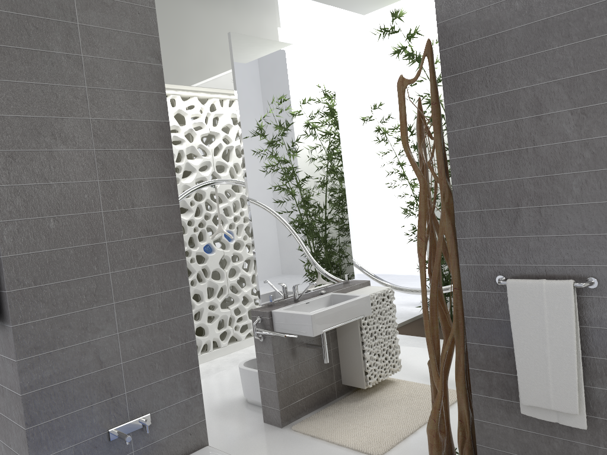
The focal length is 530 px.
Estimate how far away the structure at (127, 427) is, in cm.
226.9
